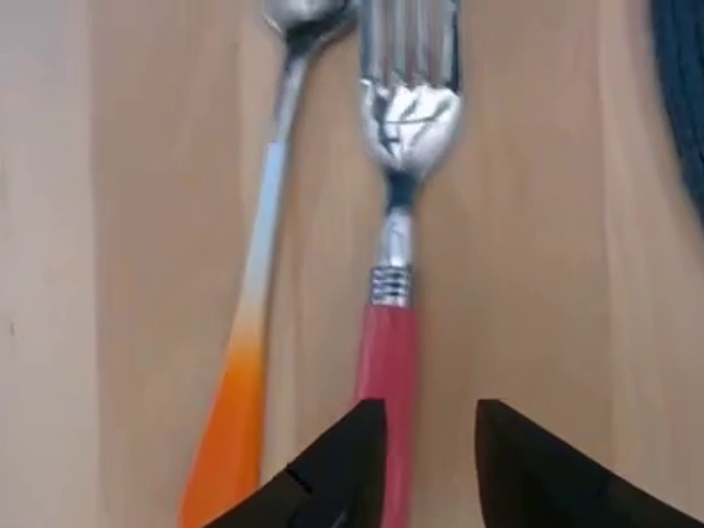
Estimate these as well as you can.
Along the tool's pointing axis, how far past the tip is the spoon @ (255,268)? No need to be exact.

0.06 m

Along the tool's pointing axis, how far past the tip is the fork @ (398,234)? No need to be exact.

0.05 m

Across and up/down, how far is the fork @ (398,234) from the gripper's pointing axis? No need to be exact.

0.01 m to the left / 0.03 m up

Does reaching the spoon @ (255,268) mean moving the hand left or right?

left

